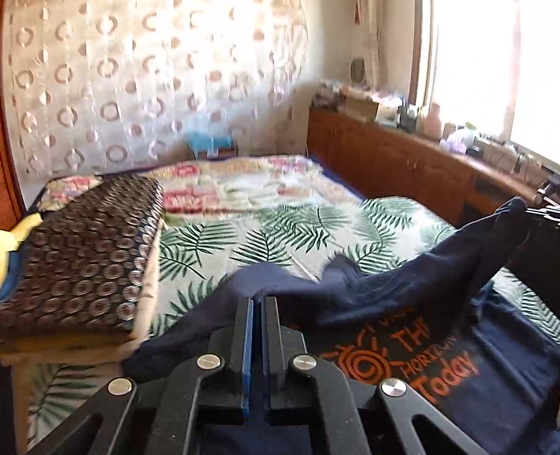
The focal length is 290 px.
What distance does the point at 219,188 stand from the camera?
1217mm

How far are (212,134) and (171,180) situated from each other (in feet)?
2.907

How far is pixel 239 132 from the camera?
81.17 inches

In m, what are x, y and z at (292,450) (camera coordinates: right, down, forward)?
(0.013, 0.165, 0.167)

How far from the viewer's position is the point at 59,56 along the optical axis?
3.888ft

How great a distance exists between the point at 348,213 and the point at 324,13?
218.0 cm

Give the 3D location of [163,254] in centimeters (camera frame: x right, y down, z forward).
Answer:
(-15.5, 3.6, 36.0)

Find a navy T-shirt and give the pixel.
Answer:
(497,356)

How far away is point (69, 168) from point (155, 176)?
36.99 inches

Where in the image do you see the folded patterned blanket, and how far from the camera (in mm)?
(88,259), 232 mm

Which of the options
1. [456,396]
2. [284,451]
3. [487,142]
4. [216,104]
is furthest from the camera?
[216,104]

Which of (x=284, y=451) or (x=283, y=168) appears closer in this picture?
(x=284, y=451)

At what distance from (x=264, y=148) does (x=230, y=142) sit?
1.105 feet

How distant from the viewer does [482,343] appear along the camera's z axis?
0.853 ft

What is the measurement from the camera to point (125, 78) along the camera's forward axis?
4.941ft

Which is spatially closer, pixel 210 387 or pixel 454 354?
pixel 210 387

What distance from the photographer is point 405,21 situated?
5.086 feet

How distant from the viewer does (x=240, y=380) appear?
0.068 m

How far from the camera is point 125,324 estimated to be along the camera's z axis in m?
0.190
